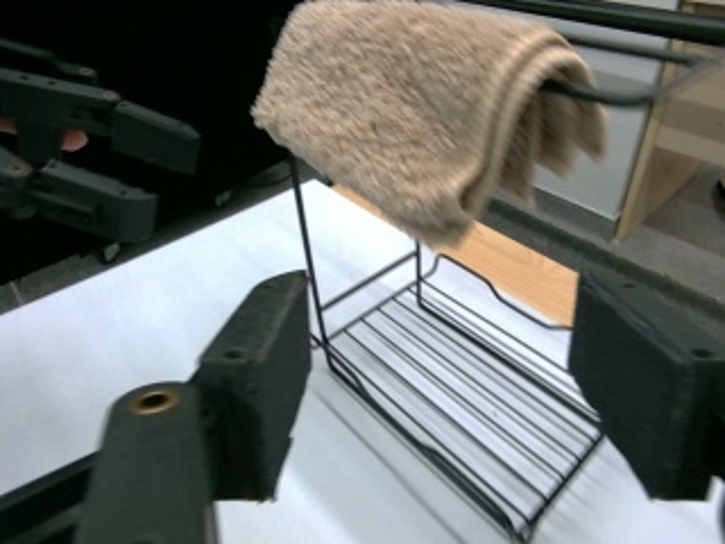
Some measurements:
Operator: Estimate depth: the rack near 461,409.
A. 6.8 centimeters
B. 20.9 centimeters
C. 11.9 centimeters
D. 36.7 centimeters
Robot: D.
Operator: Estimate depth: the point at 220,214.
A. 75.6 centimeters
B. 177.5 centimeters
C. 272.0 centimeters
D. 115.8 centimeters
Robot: B.
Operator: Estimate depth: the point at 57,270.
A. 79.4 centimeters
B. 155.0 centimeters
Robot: B.
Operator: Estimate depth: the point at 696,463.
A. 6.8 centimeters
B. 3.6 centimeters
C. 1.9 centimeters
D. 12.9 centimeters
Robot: A.
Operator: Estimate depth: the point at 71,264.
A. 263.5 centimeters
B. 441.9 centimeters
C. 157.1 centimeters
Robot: C.
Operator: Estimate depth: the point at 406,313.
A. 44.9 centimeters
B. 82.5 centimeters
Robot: A.
